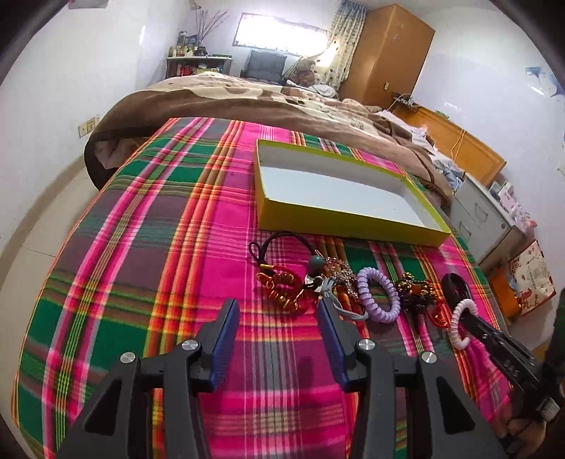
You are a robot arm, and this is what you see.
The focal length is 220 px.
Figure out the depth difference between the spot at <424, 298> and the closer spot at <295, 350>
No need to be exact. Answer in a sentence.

It's 31 mm deeper.

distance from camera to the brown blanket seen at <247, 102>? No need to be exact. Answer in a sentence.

It's 701 mm away.

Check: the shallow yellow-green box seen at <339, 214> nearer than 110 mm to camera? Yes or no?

no

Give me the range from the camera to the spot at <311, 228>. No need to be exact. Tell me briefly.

Approximately 205 mm.

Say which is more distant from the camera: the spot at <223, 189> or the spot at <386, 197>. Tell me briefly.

Farther: the spot at <386, 197>

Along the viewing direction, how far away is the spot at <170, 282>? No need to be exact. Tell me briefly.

Somewhere near 141 mm.

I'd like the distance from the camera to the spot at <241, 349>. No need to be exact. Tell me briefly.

About 125 mm.

